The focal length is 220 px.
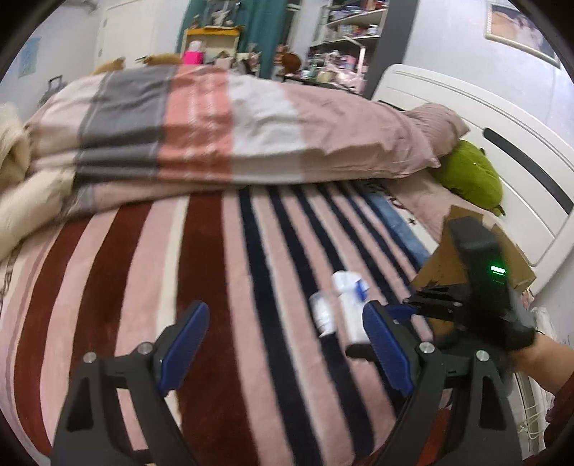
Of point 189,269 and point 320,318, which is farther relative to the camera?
point 189,269

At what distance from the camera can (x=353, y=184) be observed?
0.642 m

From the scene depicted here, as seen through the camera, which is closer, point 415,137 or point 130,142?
point 130,142

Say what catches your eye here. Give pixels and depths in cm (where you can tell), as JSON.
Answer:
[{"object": "striped blanket", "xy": [215, 287], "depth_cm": 28.4}, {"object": "green plush", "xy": [470, 176]}, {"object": "white tube", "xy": [322, 312], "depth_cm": 27.6}, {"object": "flat white box", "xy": [357, 323]}, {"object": "white headboard", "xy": [502, 151]}, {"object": "cardboard box", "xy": [445, 258], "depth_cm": 28.8}]

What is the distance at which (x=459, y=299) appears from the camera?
0.528 ft

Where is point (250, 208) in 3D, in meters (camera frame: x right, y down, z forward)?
(-0.072, -0.069, 0.439)

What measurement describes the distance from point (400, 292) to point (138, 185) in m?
0.538

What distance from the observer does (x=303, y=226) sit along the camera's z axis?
17.03 inches

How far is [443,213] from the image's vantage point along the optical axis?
0.502 meters

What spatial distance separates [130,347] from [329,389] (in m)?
0.239

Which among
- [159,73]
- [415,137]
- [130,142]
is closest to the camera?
[130,142]

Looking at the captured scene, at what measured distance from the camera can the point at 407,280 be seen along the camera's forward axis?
376 millimetres

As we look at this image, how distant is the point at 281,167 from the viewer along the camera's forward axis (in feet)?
1.540

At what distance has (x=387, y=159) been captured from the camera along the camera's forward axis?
1.770 ft

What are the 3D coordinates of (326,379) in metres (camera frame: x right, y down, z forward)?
(0.048, 0.162, 0.222)

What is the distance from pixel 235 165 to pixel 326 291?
30.8cm

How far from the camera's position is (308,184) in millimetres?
575

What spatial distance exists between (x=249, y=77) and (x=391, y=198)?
1.864 ft
